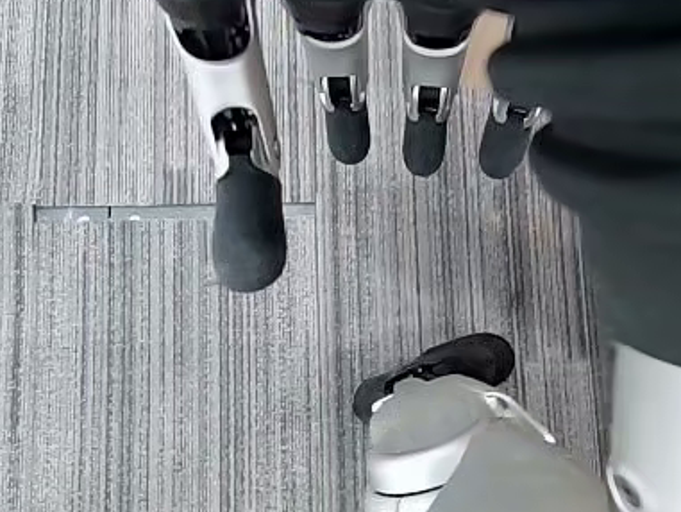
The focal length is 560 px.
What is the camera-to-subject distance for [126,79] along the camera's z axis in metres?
0.69

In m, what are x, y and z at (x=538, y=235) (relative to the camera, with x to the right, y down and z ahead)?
(0.226, -0.023, 0.629)

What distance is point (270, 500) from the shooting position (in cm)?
58.9

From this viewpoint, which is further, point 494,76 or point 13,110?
point 13,110

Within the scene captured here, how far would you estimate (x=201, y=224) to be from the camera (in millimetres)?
652

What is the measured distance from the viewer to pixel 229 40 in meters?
0.12

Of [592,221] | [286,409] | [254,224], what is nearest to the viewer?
[592,221]

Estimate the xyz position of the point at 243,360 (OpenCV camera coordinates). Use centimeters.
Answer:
(-10.5, 11.5, 61.9)

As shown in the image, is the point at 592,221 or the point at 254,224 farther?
the point at 254,224

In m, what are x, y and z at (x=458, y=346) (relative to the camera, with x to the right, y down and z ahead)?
(0.130, 0.100, 0.607)

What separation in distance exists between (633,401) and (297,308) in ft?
1.86

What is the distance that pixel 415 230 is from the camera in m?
0.64

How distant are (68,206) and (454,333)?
45.5 centimetres

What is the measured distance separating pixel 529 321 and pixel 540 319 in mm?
12

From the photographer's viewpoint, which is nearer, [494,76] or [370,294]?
[494,76]

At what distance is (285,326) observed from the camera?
62.5cm

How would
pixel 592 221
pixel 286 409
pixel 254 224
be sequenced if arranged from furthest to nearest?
1. pixel 286 409
2. pixel 254 224
3. pixel 592 221

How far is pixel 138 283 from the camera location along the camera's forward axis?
2.103 ft

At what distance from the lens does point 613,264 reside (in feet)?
0.20

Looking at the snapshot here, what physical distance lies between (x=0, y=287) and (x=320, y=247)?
1.152ft

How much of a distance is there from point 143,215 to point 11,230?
0.14m

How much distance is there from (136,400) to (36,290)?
165 mm

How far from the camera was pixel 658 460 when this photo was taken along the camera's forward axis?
0.224 feet
